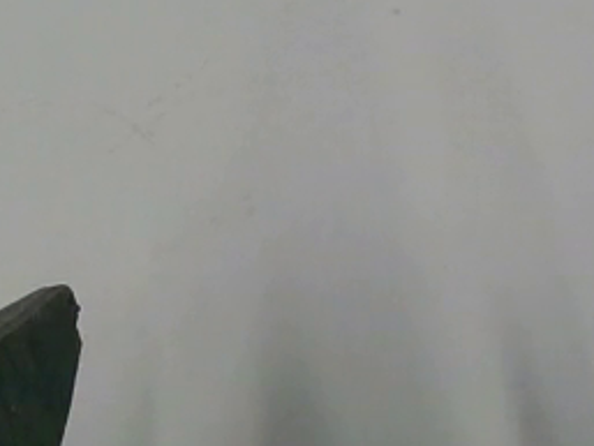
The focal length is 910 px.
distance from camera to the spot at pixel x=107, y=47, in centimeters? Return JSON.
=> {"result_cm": 31.1}
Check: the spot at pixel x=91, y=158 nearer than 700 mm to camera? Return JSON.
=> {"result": true}
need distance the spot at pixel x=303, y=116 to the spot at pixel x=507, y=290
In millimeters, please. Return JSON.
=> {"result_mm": 85}
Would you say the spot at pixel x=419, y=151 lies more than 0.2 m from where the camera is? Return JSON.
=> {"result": true}
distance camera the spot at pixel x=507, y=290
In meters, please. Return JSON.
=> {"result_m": 0.235}
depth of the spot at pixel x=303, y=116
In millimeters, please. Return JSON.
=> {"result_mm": 279}
